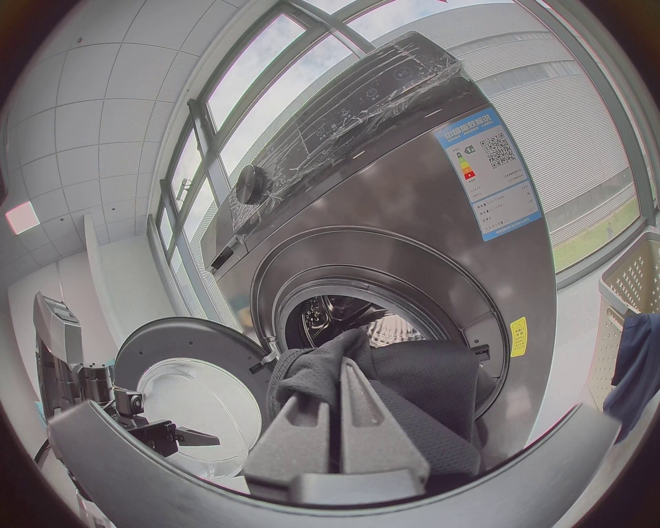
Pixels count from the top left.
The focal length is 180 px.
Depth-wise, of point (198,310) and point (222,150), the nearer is point (222,150).
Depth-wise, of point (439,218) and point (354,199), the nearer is point (439,218).
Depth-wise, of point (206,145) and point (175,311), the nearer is point (206,145).
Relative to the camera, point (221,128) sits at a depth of 1.23 meters.
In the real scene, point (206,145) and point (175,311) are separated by 2.96 meters, point to point.
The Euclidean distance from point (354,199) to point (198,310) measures 3.18 meters.
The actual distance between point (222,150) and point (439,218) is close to 1.91 meters.
